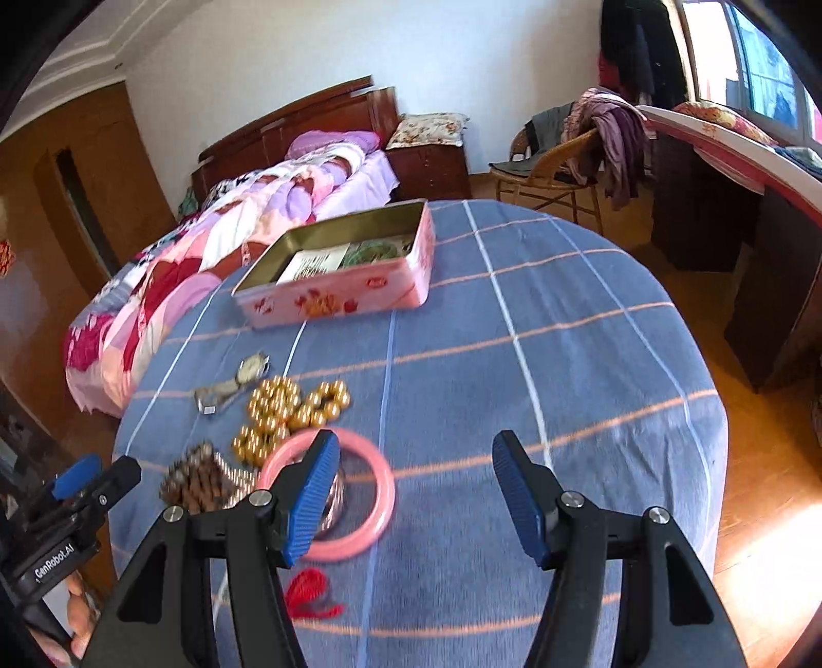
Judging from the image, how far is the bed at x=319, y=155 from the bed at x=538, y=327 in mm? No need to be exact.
~1813 mm

